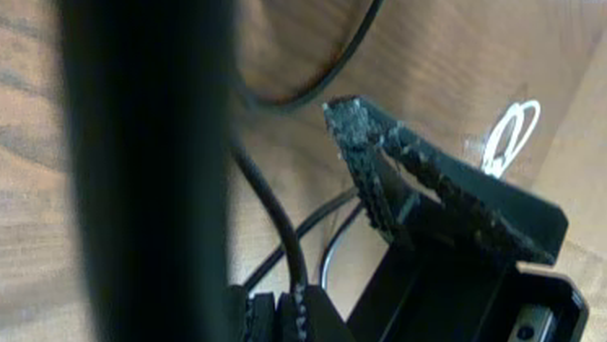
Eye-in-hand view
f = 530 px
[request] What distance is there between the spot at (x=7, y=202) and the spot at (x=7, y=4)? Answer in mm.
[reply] roughly 55 mm
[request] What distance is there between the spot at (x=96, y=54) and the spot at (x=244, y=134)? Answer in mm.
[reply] roughly 81 mm
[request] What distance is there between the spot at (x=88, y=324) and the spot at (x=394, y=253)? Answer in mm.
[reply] roughly 116 mm
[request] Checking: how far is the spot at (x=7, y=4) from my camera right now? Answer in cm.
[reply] About 11.8 cm from the camera.
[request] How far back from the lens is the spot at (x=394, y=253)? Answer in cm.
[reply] The spot at (x=394, y=253) sits about 20.8 cm away.
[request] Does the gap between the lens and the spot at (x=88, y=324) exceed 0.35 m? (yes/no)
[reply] No
